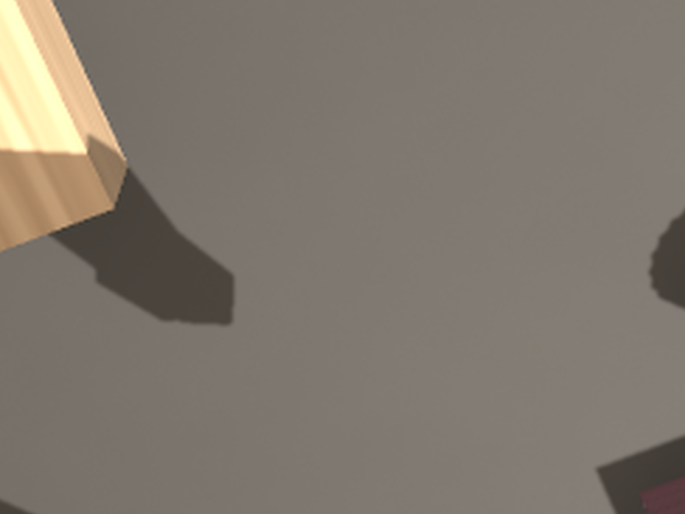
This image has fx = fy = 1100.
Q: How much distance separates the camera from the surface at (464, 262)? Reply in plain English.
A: About 20 cm from the camera.
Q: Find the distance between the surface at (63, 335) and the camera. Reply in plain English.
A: 20 cm, roughly.
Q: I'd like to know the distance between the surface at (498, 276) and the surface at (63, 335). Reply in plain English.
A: ~8 cm
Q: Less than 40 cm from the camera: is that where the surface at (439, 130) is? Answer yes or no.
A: yes
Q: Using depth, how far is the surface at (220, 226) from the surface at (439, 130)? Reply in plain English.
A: My estimate is 4 cm.
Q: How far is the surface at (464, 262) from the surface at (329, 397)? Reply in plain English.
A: Roughly 4 cm in a straight line.
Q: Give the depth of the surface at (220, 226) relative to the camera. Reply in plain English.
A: 19 cm or so.
